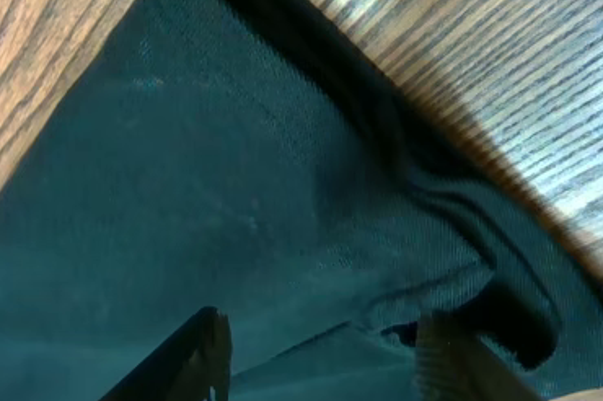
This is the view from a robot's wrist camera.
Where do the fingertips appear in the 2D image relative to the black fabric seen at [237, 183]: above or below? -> below
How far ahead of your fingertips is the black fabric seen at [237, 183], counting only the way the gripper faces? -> about 2.6 inches
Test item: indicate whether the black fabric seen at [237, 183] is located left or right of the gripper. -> left
